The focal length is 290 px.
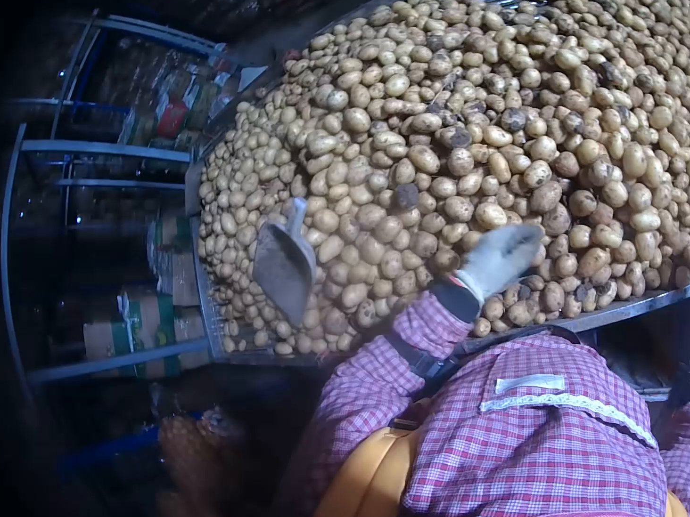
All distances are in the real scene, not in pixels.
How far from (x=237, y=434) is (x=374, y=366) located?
4.118ft

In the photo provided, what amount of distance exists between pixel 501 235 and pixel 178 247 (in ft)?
4.929

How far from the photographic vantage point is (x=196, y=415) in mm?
1191

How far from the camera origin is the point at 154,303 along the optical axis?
1.234 metres

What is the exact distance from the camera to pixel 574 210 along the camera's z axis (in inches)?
14.52

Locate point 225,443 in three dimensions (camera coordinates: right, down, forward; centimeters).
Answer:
(-62.3, 87.2, 110.9)

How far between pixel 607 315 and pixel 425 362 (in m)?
0.353

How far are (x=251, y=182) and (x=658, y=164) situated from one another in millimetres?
929

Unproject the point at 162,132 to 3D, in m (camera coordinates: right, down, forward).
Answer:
(-1.573, -1.016, 1.891)

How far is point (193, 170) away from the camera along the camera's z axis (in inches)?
42.95

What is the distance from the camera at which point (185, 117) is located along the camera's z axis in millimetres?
1963

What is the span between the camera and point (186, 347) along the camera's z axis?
1.328m

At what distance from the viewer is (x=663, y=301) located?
0.272 meters

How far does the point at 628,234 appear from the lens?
0.336m

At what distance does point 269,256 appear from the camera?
0.707 m

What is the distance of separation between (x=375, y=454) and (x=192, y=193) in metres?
1.221

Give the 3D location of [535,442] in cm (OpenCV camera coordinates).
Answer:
(12.8, 13.3, 14.1)

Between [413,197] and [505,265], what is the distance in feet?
0.736
